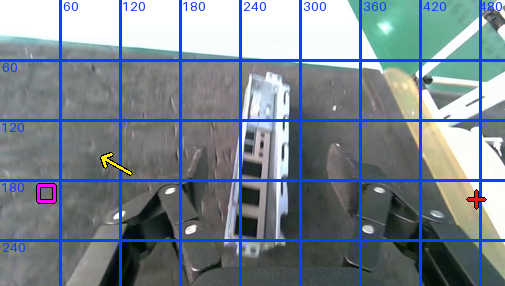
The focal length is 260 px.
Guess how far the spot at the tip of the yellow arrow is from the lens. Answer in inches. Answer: Around 6.4 in
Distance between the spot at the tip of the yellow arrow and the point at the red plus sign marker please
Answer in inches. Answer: Around 12.0 in
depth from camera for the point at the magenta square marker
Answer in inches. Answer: Around 5.7 in
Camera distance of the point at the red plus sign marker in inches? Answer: Around 9.0 in
